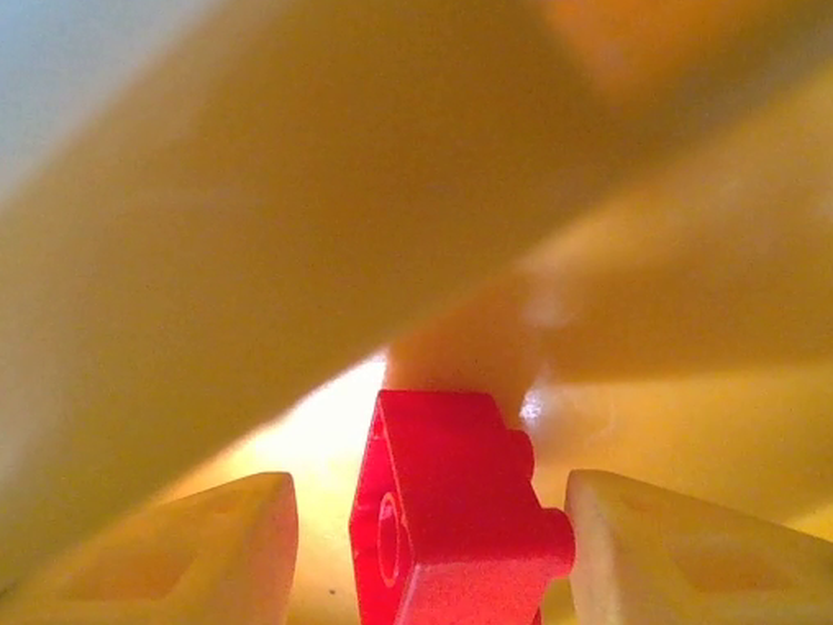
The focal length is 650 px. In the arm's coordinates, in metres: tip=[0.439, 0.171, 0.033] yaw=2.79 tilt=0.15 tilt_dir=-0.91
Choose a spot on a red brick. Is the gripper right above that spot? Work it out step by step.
Red brick: at (450, 514)
Where the gripper would land: (430, 501)
Error right in the image ≈ 0.003 m
Error up in the image ≈ 0.003 m
Image right, in the arm's axes = (cos(yaw), sin(yaw)) = (cos(2.79), sin(2.79)) = (-0.939, 0.344)
Image up, in the arm's axes = (-sin(yaw), cos(yaw)) = (-0.344, -0.939)
Move = error right × image right + error up × image up = 0.003 × (-0.939, 0.344) + 0.003 × (-0.344, -0.939) = (-0.004, -0.002) m
New position = tip + move = (0.439, 0.171) + (-0.004, -0.002) = (0.435, 0.169) m
Distance to move = √((-0.004)² + (-0.002)²) = 0.004 m
Lined up (within 0.02 m)? 0.004 < 0.02, so yes
